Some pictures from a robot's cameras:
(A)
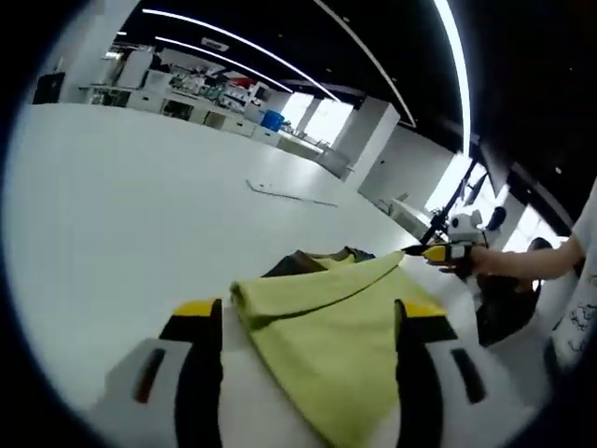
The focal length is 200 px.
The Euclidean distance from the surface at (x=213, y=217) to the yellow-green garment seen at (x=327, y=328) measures 7.7 in.
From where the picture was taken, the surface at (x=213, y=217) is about 9.5 in away.
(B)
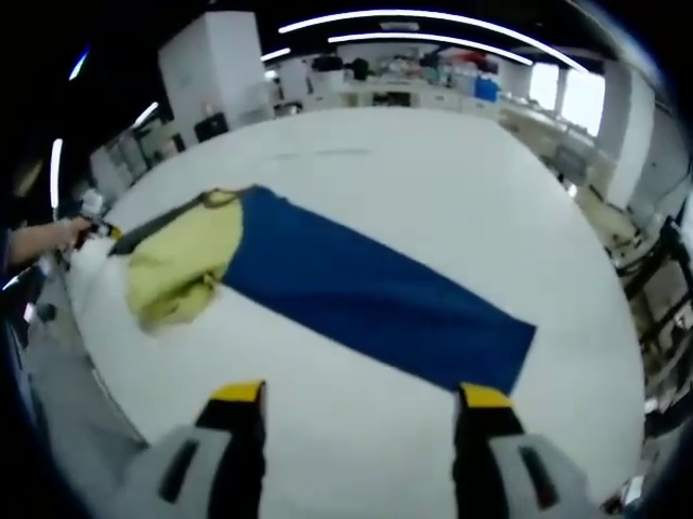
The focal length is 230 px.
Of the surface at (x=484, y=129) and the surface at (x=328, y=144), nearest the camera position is the surface at (x=328, y=144).
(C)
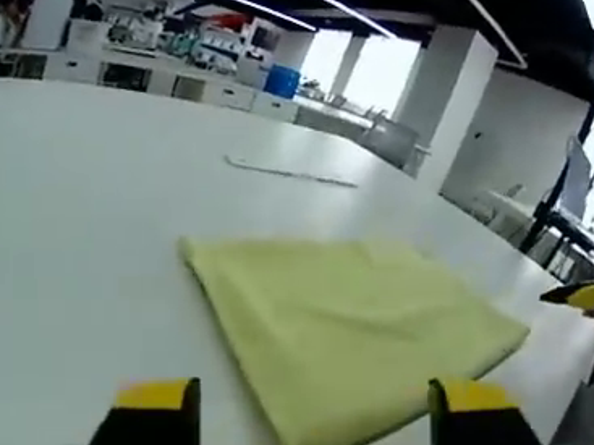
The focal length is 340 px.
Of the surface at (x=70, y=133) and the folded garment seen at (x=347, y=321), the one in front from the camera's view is the folded garment seen at (x=347, y=321).
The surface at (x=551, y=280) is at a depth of 26.1 in.
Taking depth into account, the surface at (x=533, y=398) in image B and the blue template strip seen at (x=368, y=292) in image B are 6.9 in apart.
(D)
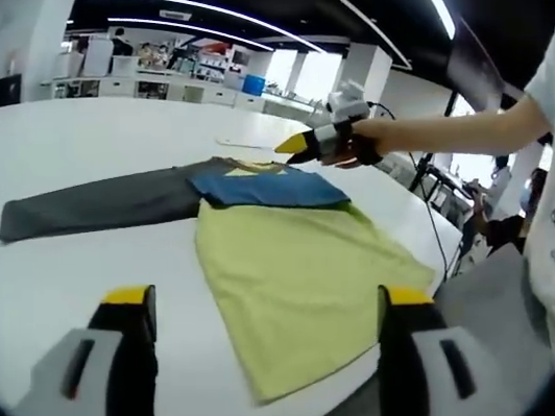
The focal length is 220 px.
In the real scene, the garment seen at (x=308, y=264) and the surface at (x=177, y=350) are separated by 7.5 in, point to point.
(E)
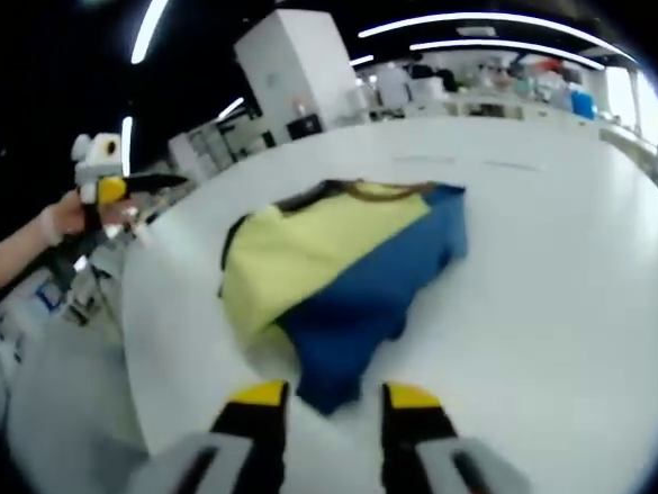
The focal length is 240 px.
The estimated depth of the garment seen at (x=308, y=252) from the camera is 7.1 in.
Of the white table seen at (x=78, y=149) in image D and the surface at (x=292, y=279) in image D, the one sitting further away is the white table seen at (x=78, y=149) in image D.
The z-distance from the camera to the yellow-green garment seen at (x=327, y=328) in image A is 6.7 in.
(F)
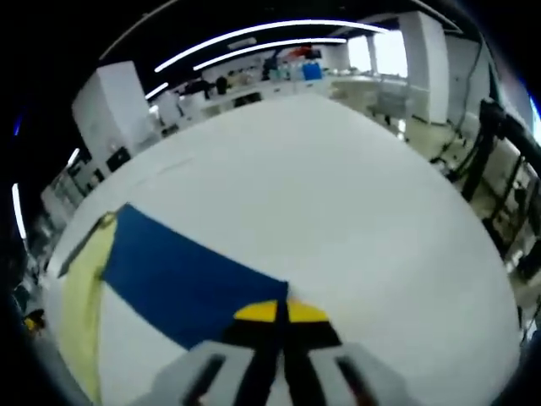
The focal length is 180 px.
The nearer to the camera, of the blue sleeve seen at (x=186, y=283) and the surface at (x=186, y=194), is the blue sleeve seen at (x=186, y=283).
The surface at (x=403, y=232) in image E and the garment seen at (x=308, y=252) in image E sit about 2.8 in from each other.
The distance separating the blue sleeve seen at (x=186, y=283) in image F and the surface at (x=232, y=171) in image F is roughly 8.0 in.
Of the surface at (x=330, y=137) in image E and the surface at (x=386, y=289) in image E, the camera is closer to the surface at (x=386, y=289) in image E.
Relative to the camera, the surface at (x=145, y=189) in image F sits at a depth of 14.4 in.
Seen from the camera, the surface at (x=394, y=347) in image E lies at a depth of 5.4 in.
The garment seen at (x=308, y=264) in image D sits 10.9 in from the camera.
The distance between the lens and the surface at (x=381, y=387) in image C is 8.5 in.
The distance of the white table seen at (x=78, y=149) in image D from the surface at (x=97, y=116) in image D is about 11.9 in.
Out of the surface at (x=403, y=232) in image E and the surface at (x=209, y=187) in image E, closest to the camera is the surface at (x=403, y=232) in image E.
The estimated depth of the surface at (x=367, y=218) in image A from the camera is 25.7 in.
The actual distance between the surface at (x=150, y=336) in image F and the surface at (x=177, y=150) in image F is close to 23.9 in.
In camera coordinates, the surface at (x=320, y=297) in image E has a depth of 5.2 in.
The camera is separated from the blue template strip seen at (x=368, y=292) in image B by 7.9 in.
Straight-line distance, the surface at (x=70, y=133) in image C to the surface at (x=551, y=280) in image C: 41.8 in.
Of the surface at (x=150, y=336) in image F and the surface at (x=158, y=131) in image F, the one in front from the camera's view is the surface at (x=150, y=336) in image F.
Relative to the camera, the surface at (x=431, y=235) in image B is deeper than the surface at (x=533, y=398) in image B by 4.8 in.
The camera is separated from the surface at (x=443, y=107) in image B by 63.5 in.
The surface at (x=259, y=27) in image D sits 194.3 in from the camera.
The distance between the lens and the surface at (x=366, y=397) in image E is 4.5 in.
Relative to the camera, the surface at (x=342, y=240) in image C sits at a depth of 17.1 in.
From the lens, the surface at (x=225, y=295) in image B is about 8.6 in away.
